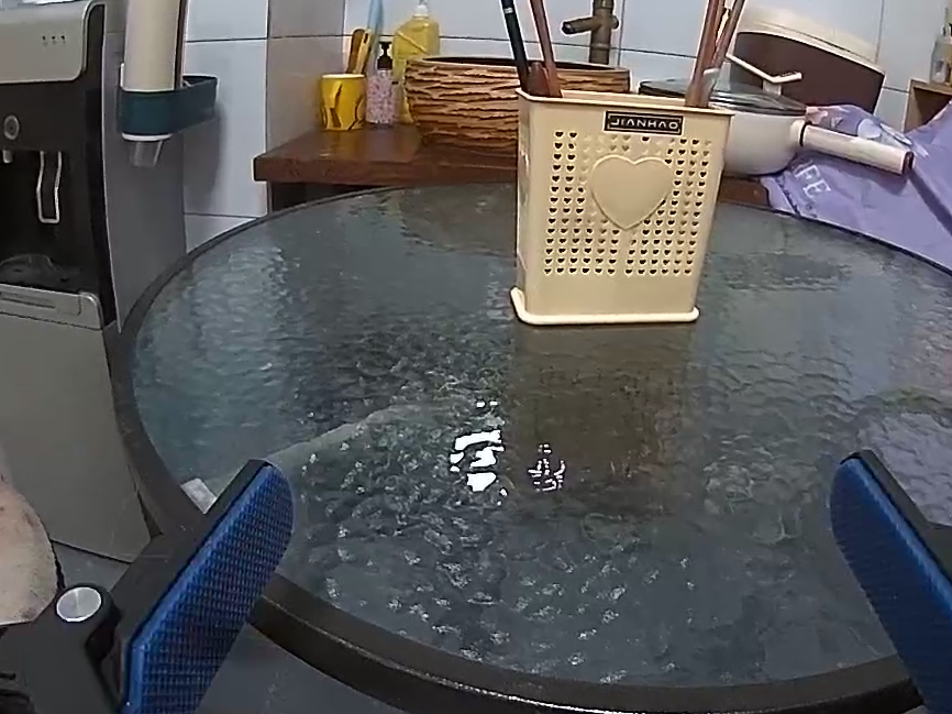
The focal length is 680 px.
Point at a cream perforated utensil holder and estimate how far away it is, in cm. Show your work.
Pixel: (617, 207)
Endpoints: (615, 321), (626, 95)
Size in pixels = sqrt((626 - 615)^2 + (321 - 95)^2) = 226 px
True size ≈ 15.9 cm
Depth = focal length * true size / size in pixels = 680 * 15.9 / 226 = 47.8 cm
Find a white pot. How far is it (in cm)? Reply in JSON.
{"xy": [768, 144], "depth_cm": 99.3}
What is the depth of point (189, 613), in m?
0.072
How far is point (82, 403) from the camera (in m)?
0.841
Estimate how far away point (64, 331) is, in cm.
80.2
